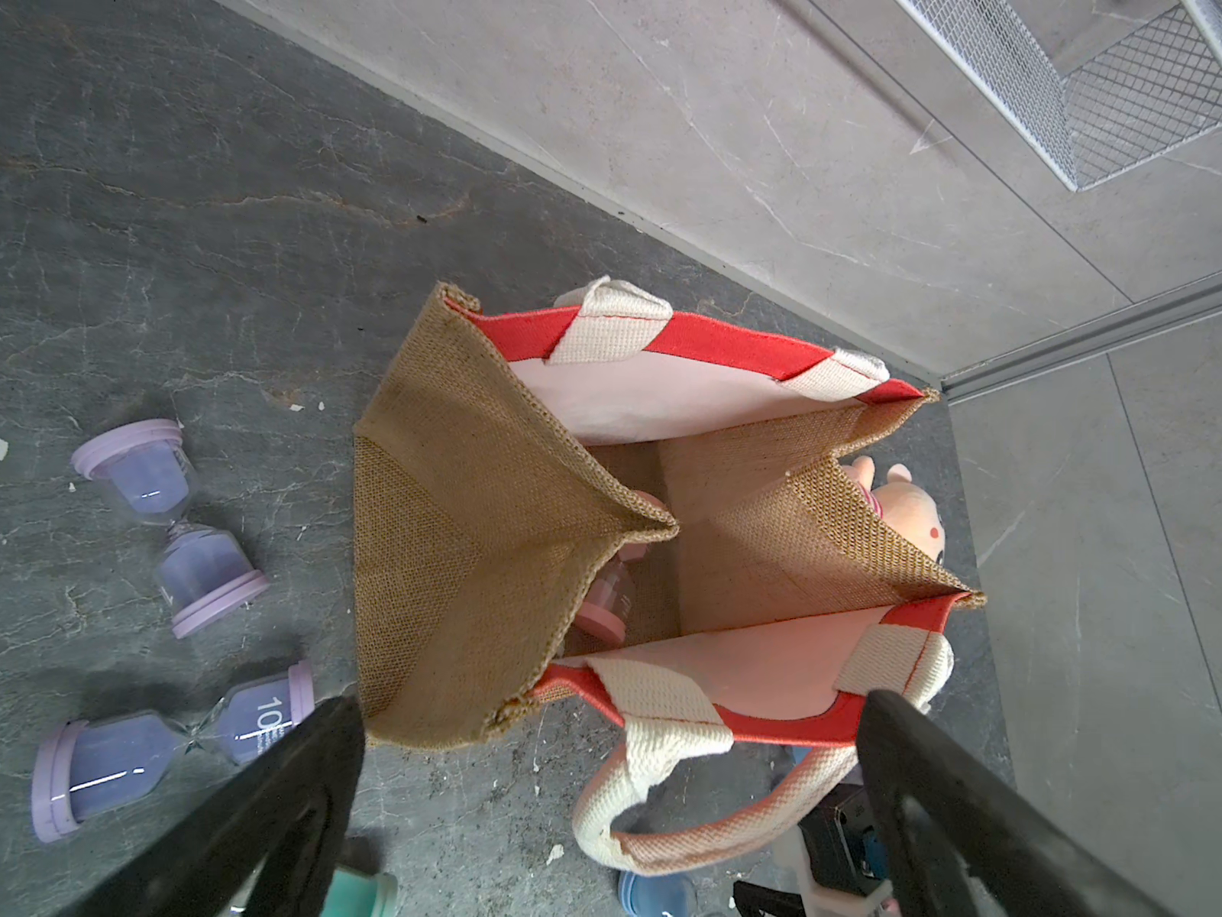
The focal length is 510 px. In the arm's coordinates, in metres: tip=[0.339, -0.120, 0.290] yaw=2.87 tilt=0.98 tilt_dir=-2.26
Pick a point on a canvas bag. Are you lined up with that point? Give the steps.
Canvas bag: pixel (528, 415)
Where the gripper would land if lowered straight down: (384, 686)
Offset right in the image ≈ 0.002 m
Offset up in the image ≈ 0.084 m
Image right, in the arm's axes = (cos(yaw), sin(yaw)) = (cos(2.87), sin(2.87)) = (-0.963, 0.268)
Image up, in the arm's axes = (-sin(yaw), cos(yaw)) = (-0.268, -0.963)
Move = offset right × image right + offset up × image up = 0.002 × (-0.963, 0.268) + 0.084 × (-0.268, -0.963) = (-0.024, -0.080) m
Goal = tip + move = (0.339, -0.120) + (-0.024, -0.080) = (0.315, -0.200) m
Distance to move = √((-0.024)² + (-0.080)²) = 0.084 m
Lined up (within 0.02 m)? 0.084 ≥ 0.02, so no
